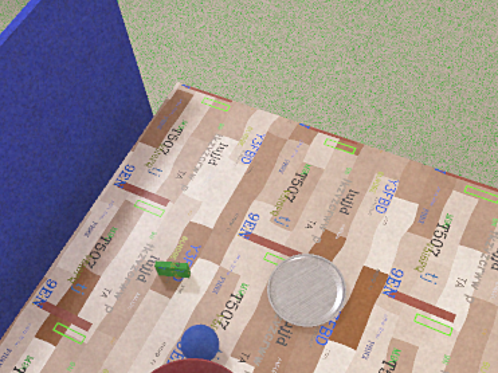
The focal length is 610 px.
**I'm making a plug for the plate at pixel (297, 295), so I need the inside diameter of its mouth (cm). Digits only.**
15.0

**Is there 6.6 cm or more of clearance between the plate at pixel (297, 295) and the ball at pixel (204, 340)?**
Yes.

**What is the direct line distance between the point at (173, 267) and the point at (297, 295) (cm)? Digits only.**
25.4

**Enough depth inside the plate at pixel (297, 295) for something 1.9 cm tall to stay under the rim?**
No.

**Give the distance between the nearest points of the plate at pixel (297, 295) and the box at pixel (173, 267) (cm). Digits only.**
16.3

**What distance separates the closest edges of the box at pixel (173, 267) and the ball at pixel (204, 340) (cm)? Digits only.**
12.0

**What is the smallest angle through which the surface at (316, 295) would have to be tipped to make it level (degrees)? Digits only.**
0

